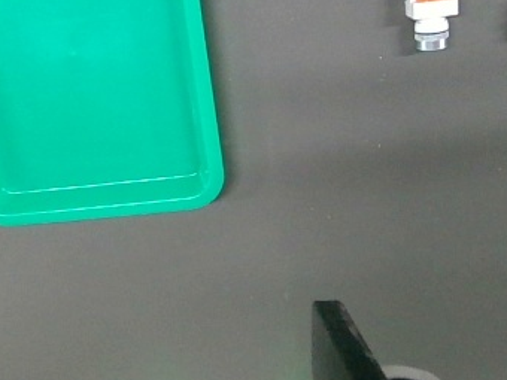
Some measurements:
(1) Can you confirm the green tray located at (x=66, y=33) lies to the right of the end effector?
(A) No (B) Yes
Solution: (A) No
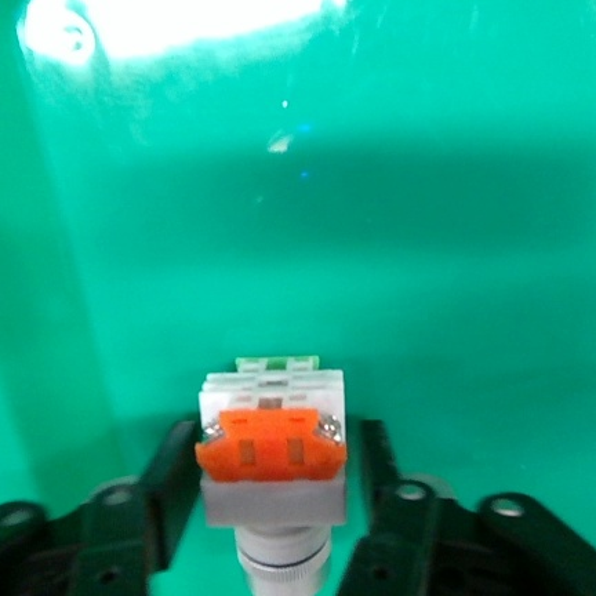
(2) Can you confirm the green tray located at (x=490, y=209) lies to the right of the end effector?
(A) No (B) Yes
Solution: (B) Yes
